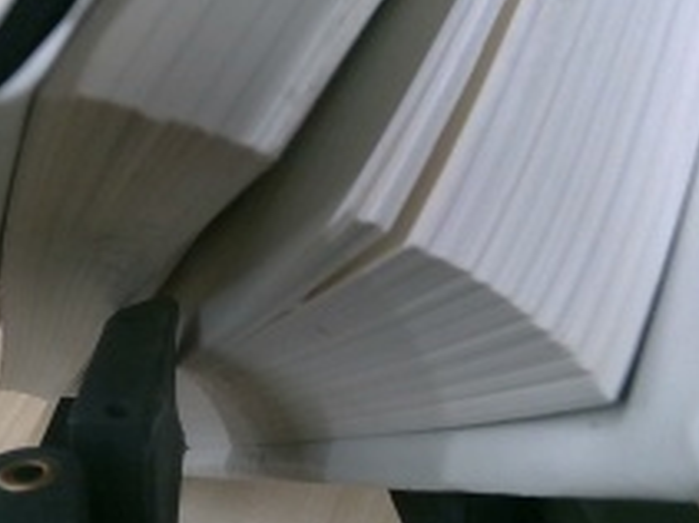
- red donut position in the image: not in view
- range to the spot at pixel column 124, row 329: 0.092 m
- book position in the image: column 438, row 163
